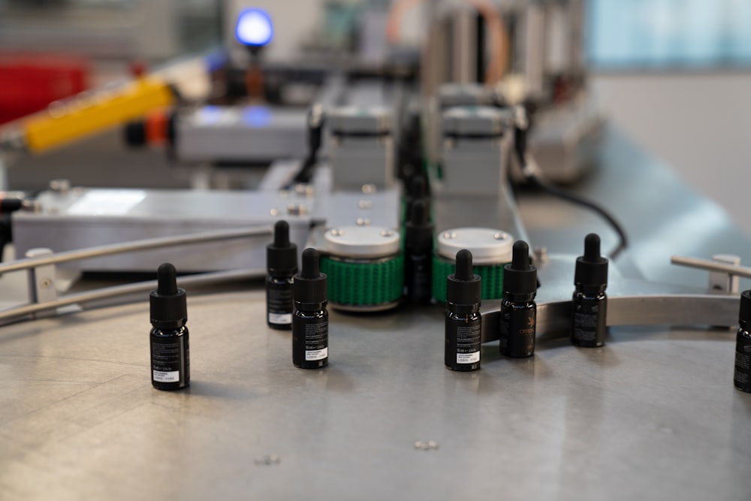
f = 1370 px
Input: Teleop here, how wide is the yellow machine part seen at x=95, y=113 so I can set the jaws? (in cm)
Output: 5.0
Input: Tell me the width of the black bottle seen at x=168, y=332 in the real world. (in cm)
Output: 2.5
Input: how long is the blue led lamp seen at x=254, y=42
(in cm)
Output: 13.9
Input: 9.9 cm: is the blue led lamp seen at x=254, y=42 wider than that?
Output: no
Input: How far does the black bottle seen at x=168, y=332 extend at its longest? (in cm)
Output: 8.6
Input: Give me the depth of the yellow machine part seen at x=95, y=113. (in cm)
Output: 170.0
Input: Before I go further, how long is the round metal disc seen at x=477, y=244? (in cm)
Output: 5.8
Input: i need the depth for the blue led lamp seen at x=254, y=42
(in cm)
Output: 205.1
